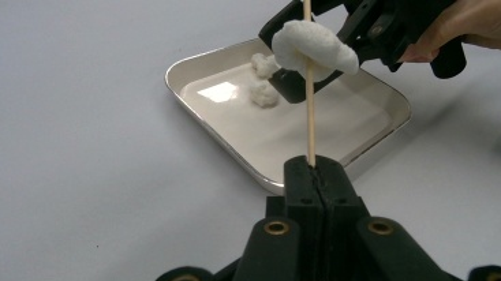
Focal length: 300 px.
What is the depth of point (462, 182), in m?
0.210
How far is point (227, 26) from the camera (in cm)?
32.1
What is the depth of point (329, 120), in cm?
23.3
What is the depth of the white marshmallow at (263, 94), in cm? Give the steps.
Actual span ≈ 2.2 cm
Edges: (253, 84), (273, 105)
Span in the image = √((273 - 253)² + (105 - 84)²) = 29 px
Depth = focal length × actual span / span in the image = 300 × 2.2 / 29 = 22.8 cm
